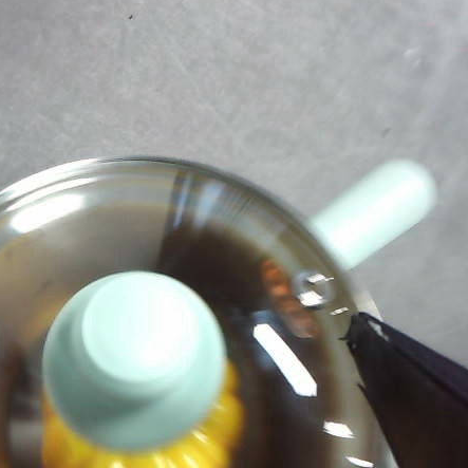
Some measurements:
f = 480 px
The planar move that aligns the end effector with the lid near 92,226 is three centimetres to the left and one centimetre up.
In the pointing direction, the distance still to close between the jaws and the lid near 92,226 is six centimetres.
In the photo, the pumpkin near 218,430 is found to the right of the gripper.
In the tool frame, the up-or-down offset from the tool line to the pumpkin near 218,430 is four centimetres down.
